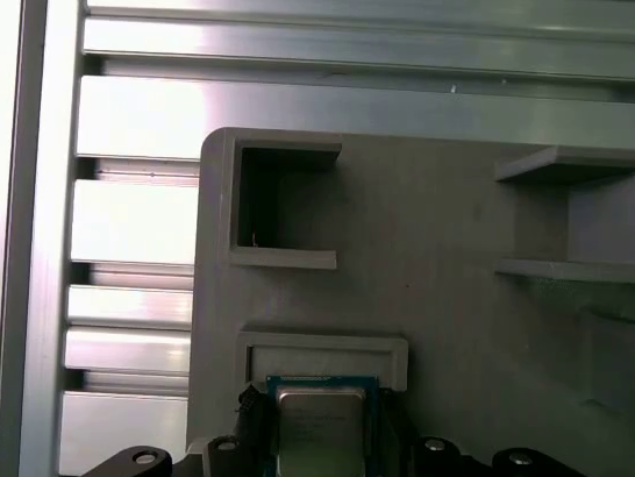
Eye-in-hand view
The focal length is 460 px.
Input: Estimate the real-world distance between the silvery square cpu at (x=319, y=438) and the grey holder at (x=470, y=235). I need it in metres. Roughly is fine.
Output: 0.09
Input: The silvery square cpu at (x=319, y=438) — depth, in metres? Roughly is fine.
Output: 0.15
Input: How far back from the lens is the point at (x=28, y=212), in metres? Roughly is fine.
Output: 0.17
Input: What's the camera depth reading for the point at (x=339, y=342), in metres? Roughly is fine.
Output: 0.16
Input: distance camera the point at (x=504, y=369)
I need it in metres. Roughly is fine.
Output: 0.17
